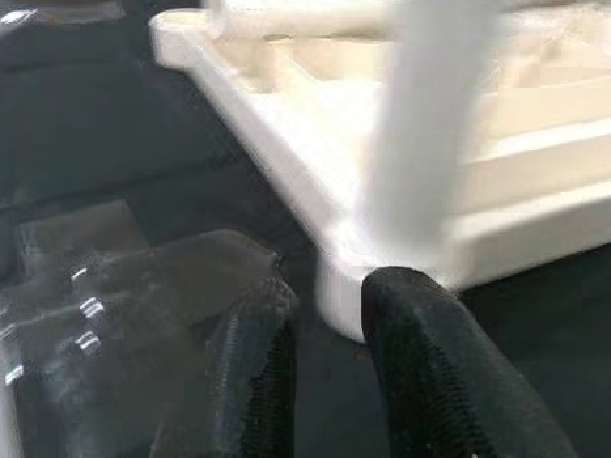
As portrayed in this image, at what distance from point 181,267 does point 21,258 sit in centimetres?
7.1

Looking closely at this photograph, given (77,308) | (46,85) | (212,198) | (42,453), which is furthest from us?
(46,85)

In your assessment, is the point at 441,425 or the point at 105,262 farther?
the point at 105,262

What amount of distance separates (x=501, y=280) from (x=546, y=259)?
0.026m

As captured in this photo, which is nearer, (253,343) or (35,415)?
(253,343)

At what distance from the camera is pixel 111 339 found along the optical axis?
0.209 metres

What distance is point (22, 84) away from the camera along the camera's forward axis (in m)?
0.385

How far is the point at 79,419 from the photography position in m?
0.179

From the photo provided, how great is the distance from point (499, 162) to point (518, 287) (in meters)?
0.059

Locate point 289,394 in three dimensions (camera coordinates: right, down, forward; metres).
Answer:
(-0.002, 0.023, 0.074)

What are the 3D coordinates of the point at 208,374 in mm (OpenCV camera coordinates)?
(-13, 19, 70)

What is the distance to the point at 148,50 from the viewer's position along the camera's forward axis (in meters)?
0.452

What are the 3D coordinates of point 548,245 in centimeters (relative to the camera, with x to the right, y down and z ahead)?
(11.4, 0.7, 25.1)

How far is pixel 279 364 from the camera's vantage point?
0.073 metres

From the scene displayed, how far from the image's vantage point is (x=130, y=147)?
1.073ft

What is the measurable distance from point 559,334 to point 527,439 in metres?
0.190

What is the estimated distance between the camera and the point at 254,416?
2.49 inches

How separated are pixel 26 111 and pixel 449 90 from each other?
301 millimetres

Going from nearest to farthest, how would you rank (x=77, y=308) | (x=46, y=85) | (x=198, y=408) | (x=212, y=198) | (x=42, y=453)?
1. (x=198, y=408)
2. (x=42, y=453)
3. (x=77, y=308)
4. (x=212, y=198)
5. (x=46, y=85)

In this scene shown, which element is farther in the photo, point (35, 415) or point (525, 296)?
point (525, 296)

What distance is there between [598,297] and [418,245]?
0.115m

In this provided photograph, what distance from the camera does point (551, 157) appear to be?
248 mm

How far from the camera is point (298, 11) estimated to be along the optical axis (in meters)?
0.389
